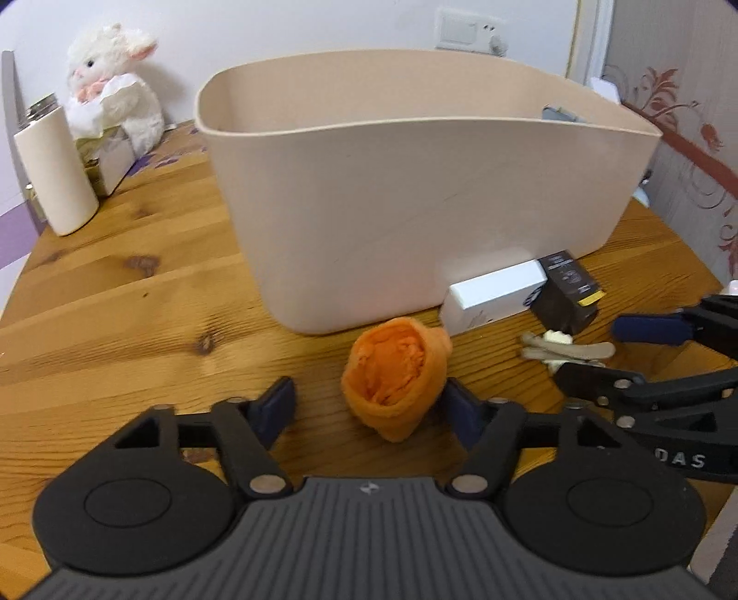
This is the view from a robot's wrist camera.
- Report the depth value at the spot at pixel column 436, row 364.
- 13.9 centimeters
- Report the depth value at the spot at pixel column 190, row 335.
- 18.8 centimeters
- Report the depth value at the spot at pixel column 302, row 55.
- 22.6 centimeters
